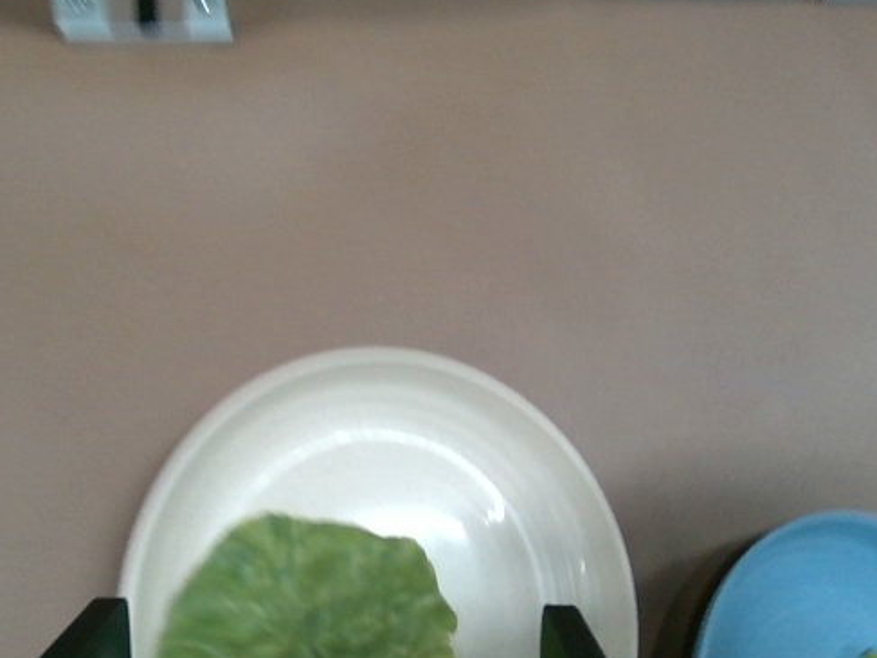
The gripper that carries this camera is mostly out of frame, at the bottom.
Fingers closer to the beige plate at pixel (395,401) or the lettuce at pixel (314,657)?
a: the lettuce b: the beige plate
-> a
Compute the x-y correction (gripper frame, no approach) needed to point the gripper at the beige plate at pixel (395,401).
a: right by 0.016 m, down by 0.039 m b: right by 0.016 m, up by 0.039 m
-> b
